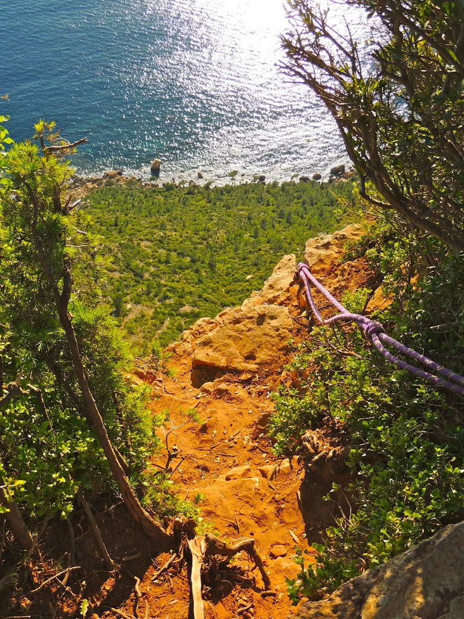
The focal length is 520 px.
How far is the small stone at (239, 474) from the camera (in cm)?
534.0
